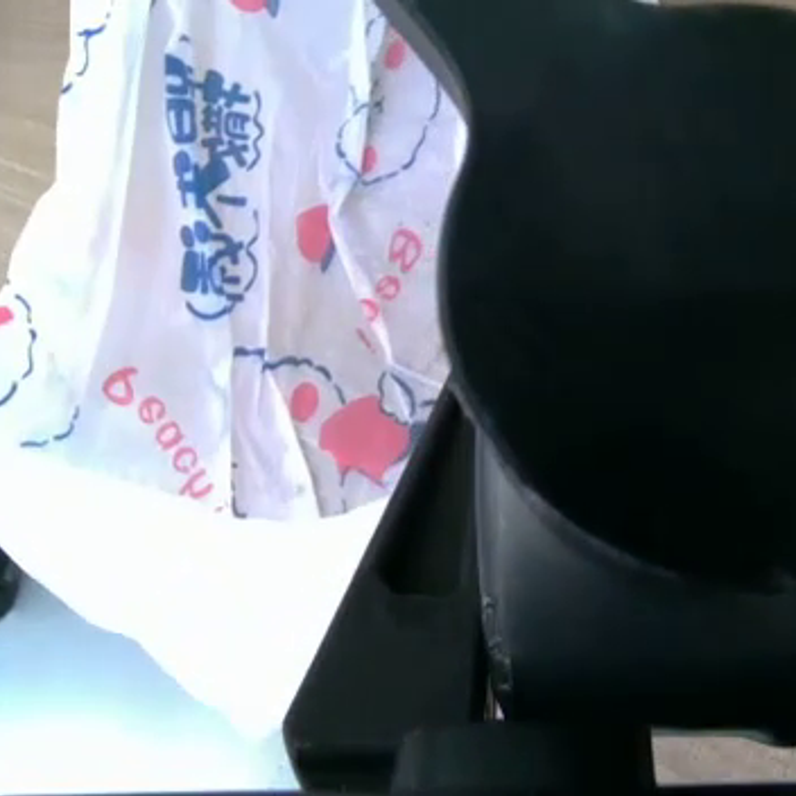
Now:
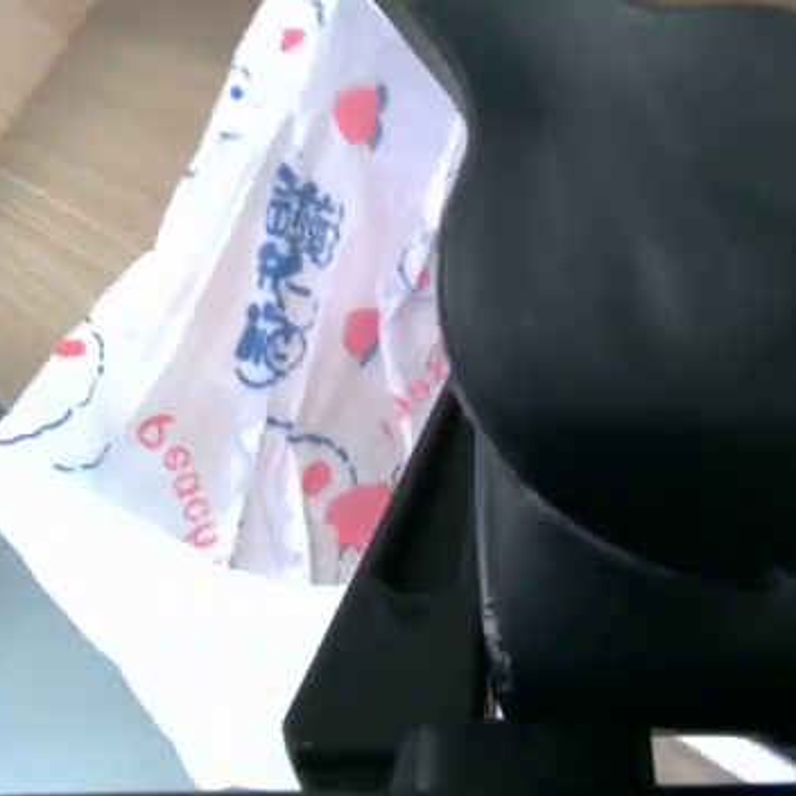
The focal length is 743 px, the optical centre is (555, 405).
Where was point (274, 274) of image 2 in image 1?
[196, 188]
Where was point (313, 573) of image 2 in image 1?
[319, 503]
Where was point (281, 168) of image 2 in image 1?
[167, 60]
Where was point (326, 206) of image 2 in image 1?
[238, 96]
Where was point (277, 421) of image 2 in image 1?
[246, 351]
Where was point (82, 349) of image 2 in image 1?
[9, 315]
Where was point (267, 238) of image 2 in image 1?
[177, 148]
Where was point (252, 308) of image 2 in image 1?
[184, 232]
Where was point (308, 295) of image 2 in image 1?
[244, 204]
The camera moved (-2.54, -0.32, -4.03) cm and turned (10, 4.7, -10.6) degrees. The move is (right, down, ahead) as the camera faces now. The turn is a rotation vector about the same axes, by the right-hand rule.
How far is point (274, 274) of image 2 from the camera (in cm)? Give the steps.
Match in image 1: (196, 188)
Lens distortion: small
Corrected for the turn = (196, 188) rotated by (-10, -4.7, 10.6) degrees = (170, 250)
Shift in x = 170 - 274 = -104 px
Pixels from centre = 170 - 555 = -385 px
Depth = (focal length * move right - pixels from centre * move ahead) / shift = (743 * (-2.54) - (-385) * (-4.03)) / (-104) = (-1887.22 - 1551.55) / (-104) = -3438.77 / (-104) = 33.1 cm
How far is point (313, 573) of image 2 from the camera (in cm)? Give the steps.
Match in image 1: (319, 503)
Lens distortion: small
Corrected for the turn = (319, 503) rotated by (-10, -4.7, 10.6) degrees = (213, 589)
Shift in x = 213 - 313 = -100 px
Pixels from centre = 213 - 555 = -342 px
Depth = (focal length * move right - pixels from centre * move ahead) / shift = (743 * (-2.54) - (-342) * (-4.03)) / (-100) = (-1887.22 - 1378.26) / (-100) = -3265.48 / (-100) = 32.7 cm
